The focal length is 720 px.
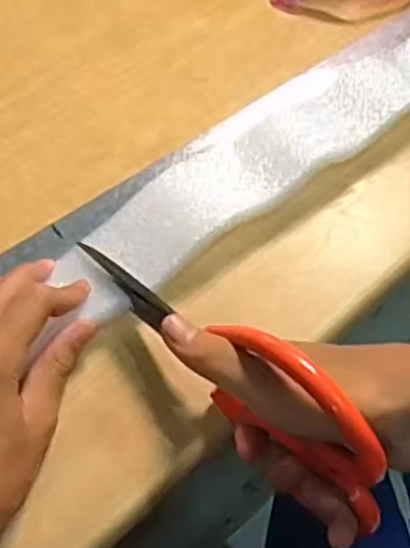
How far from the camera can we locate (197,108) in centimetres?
47.3

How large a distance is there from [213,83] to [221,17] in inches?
2.52

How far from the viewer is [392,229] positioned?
1.381ft

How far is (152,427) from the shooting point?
0.364 meters

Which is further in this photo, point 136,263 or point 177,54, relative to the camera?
point 177,54

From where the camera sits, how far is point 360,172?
0.445 meters

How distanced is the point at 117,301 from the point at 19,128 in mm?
155

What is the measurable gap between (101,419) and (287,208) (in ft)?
0.544

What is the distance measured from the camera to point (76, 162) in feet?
1.479

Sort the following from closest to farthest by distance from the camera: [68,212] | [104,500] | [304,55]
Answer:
[104,500] < [68,212] < [304,55]

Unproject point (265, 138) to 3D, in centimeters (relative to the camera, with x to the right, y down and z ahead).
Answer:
(3.6, -7.9, 42.7)

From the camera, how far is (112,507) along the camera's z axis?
0.344 metres

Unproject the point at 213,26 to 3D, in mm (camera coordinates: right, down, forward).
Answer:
(7, -173, 514)

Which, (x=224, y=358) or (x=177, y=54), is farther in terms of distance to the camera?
(x=177, y=54)

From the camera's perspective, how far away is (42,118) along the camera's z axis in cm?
47.4

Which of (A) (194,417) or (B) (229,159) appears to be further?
(B) (229,159)

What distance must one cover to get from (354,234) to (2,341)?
20.9 cm

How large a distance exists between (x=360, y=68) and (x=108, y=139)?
6.61 inches

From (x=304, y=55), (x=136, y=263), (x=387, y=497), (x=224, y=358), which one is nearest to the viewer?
(x=224, y=358)

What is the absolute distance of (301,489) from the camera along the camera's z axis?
309 millimetres

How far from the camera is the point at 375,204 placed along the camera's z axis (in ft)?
1.422

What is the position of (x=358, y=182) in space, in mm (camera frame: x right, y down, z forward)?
(96, -56, 443)
